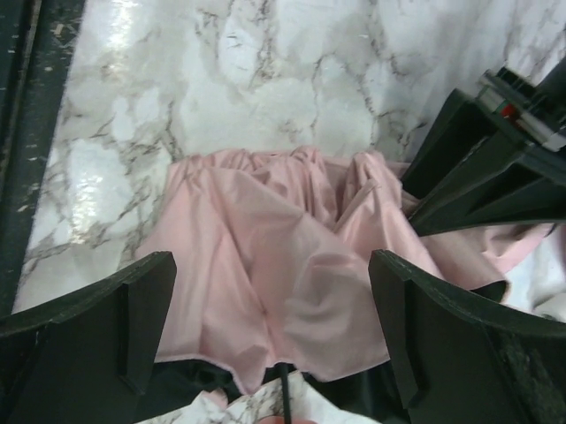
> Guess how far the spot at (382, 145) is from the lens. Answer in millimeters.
about 267 mm
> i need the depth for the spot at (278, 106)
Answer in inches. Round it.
about 10 in
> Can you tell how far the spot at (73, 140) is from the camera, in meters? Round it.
about 0.21 m
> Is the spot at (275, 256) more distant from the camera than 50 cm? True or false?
false
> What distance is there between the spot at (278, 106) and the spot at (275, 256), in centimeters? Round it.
about 11 cm
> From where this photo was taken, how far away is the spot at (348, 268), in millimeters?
about 174 mm
